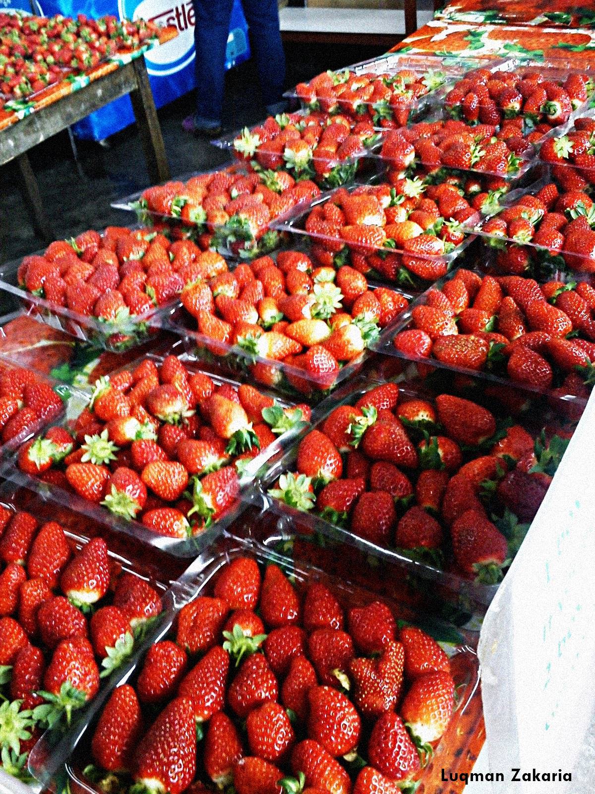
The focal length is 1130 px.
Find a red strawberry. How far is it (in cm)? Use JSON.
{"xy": [117, 730], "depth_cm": 57.0}
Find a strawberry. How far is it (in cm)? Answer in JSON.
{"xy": [70, 679], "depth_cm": 58.3}
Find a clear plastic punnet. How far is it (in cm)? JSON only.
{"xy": [429, 453], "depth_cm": 68.0}
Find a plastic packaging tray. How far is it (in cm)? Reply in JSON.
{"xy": [386, 554], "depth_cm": 63.1}
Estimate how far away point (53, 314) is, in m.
0.882
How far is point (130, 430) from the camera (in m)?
0.717
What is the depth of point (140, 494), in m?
0.680
